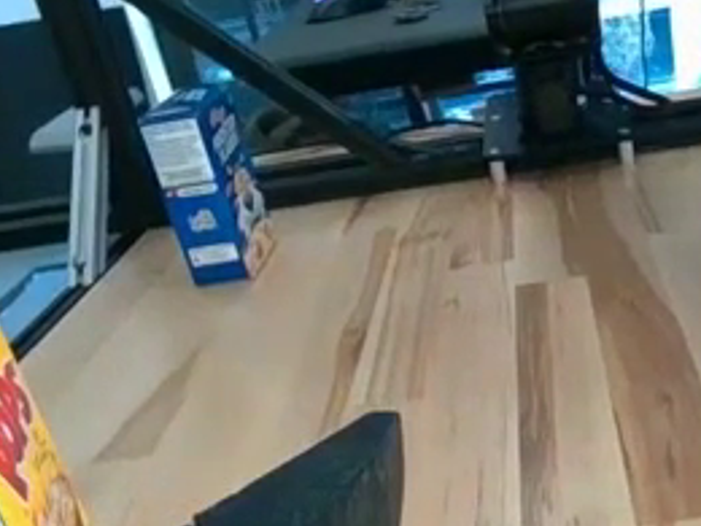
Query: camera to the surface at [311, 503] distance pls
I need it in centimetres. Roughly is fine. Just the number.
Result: 8
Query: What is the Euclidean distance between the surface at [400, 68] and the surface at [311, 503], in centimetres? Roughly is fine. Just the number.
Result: 106
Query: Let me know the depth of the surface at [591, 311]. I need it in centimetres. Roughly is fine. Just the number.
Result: 48
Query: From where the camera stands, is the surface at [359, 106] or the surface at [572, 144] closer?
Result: surface at [572, 144]
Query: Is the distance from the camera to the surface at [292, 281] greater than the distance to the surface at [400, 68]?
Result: No
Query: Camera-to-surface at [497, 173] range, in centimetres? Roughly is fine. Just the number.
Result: 71
